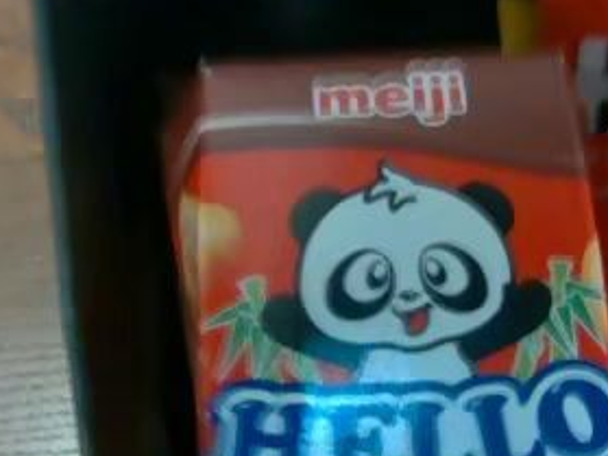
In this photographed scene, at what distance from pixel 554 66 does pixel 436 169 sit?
0.96 inches

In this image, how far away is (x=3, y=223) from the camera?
0.621 ft

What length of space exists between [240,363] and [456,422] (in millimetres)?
29

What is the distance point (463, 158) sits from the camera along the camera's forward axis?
10.0 centimetres

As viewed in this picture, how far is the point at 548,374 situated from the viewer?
0.089 meters

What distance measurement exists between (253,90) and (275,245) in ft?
0.075

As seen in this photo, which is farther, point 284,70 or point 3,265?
point 3,265

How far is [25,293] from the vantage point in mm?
190

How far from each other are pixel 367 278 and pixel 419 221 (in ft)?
0.035

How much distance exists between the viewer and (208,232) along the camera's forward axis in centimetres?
10.1

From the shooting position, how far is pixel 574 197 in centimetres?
9.7

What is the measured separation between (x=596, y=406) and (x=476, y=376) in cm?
1.7

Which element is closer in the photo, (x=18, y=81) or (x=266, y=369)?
(x=266, y=369)

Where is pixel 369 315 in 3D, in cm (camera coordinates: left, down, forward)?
(-0.9, 1.2, 9.4)

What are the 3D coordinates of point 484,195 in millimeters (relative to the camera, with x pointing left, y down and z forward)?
(-26, -5, 98)

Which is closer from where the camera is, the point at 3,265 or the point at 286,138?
the point at 286,138

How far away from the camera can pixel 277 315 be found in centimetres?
9.6

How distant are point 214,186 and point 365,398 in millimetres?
36

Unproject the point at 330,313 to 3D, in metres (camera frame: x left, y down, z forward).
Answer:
(-0.004, 0.011, 0.095)

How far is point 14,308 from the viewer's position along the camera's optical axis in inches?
7.47

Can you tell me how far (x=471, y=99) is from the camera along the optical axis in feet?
0.335
